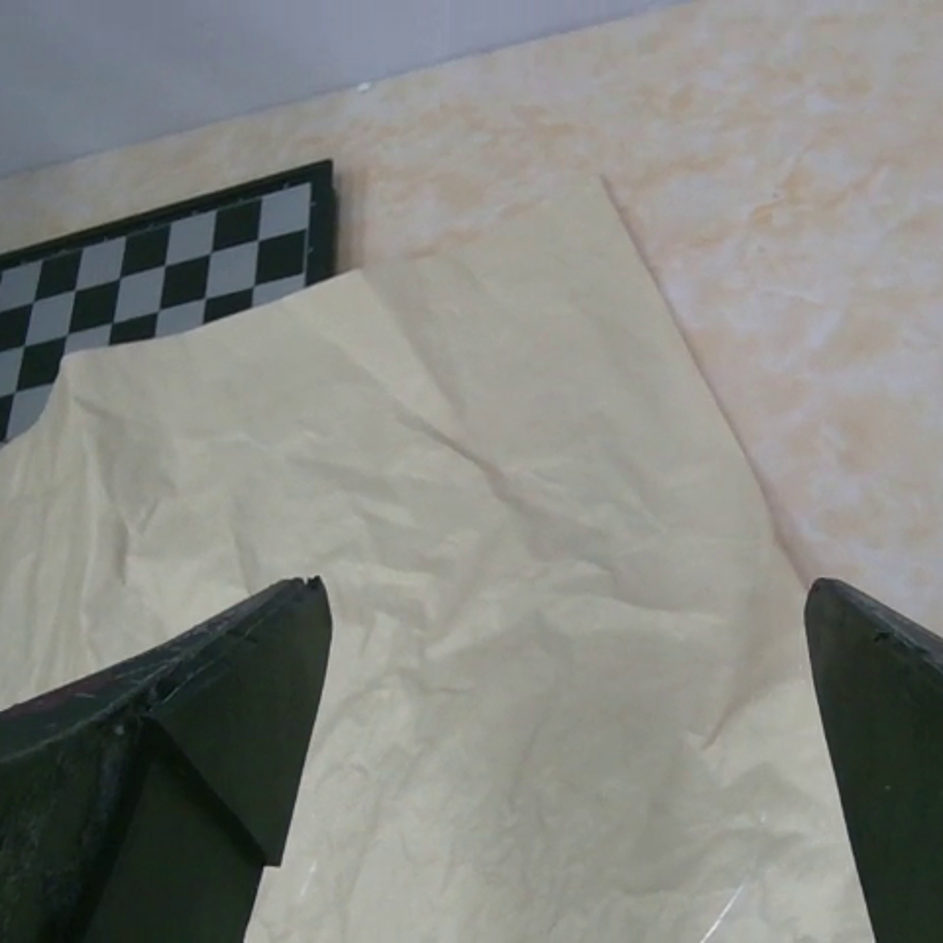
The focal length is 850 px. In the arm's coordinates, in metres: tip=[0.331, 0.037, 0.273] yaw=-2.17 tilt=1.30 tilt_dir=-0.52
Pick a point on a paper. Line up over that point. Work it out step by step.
Paper: at (439, 437)
Spot straight below the gripper: (731, 753)
Offset right in the image ≈ -0.148 m
Offset up in the image ≈ 0.170 m
Image right, in the arm's axes = (cos(yaw), sin(yaw)) = (cos(-2.17), sin(-2.17)) = (-0.564, -0.826)
Image up, in the arm's axes = (-sin(yaw), cos(yaw)) = (0.826, -0.564)
Move = offset right × image right + offset up × image up = -0.148 × (-0.564, -0.826) + 0.170 × (0.826, -0.564) = (0.224, 0.026) m
Target = tip + move = (0.331, 0.037) + (0.224, 0.026) = (0.555, 0.063) m
Length of the move = √(0.224² + 0.026²) = 0.226 m
Lined up to begin with (within 0.02 m)? 0.226 ≥ 0.02, so no
